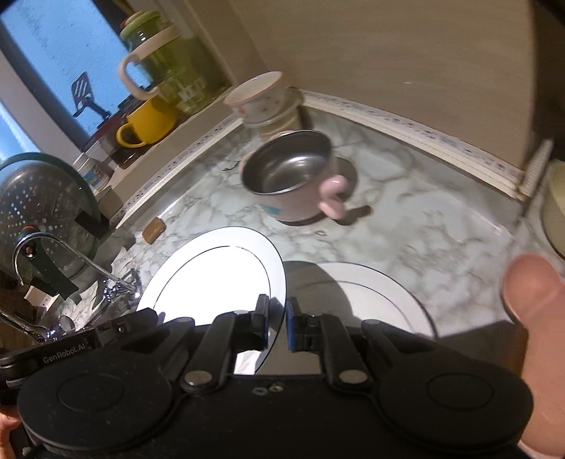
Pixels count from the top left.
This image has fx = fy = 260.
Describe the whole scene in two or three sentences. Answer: A black gripper is holding a white plate with a dark rim above a marble-patterned kitchen counter, next to another plate of similar look. A small pink pot sits farther back, with stacked bowls behind it and a yellow mug and a clear pitcher on a ledge to the left. A sink tap and a metal colander are at the left side.
which is deeper the spot at pixel <119, 435> or the spot at pixel <328, 51>
Reply in plain English. Answer: Looks like the spot at pixel <328, 51>.
Is the table at pixel <406, 219> or the spot at pixel <421, 48> the nearer one? Reply in plain English. Answer: The spot at pixel <421, 48>.
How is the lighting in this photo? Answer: The counter is fairly evenly lit, with brighter bluish light at the upper left and some shadows on the counter.
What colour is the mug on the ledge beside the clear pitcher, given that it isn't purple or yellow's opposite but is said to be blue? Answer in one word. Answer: Yellow
